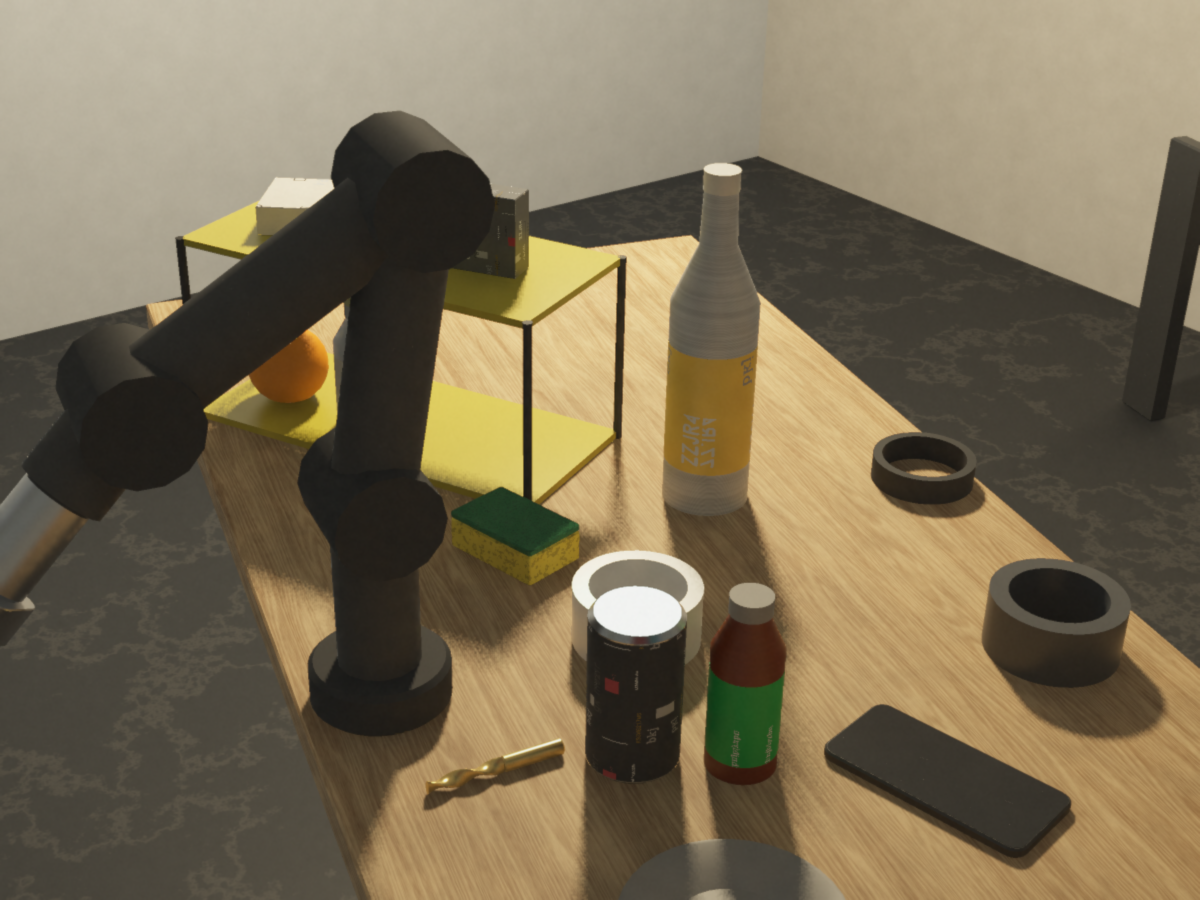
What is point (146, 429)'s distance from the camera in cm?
103.7

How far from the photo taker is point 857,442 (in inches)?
62.47

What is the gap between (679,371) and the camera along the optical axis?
4.627 feet

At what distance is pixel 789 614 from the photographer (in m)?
1.330

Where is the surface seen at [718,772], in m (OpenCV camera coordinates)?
(0.081, 0.220, 1.148)

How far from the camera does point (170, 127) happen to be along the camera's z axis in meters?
3.667

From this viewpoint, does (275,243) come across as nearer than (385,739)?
Yes

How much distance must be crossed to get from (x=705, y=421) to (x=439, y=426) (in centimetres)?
29.2

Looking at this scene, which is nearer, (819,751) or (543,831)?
(543,831)

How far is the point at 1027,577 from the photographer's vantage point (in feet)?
4.291

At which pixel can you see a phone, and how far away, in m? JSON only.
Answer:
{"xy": [949, 780], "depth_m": 1.142}

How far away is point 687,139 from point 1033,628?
3516mm

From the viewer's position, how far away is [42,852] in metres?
2.223

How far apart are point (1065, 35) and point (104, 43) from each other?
6.976 ft

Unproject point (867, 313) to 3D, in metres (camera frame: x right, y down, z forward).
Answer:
(0.609, -0.311, 3.833)

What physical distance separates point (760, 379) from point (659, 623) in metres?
0.642

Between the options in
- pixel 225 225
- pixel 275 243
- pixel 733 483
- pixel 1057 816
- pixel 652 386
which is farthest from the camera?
pixel 652 386

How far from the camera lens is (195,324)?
103.9 cm
